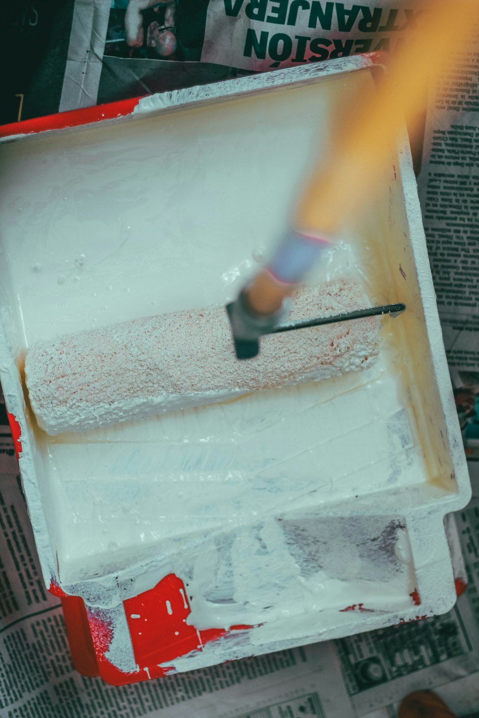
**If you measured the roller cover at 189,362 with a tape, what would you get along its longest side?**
0.224 meters.

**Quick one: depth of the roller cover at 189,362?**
0.434 meters.

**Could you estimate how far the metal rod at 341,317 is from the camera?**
0.410 meters.

